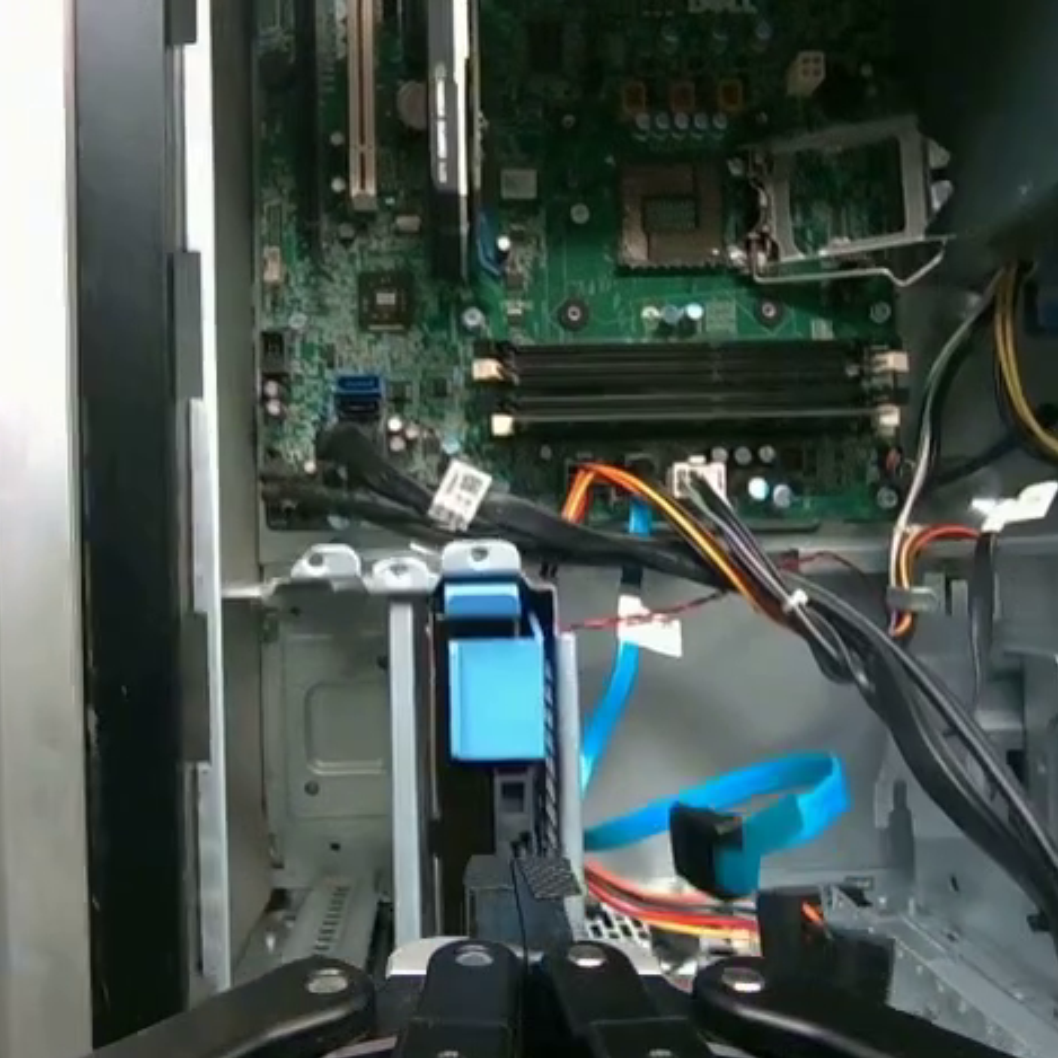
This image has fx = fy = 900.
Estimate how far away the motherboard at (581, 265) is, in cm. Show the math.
Physical size ≈ 24.2 cm
Endpoints: (258, 265), (917, 265)
Apparent size = 917 - 258 = 659 px
Depth = focal length * physical size / apparent size = 900 * 24.2 / 659 = 33.1 cm
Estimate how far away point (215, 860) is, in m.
0.19
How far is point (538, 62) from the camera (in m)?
0.34
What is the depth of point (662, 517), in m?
0.30
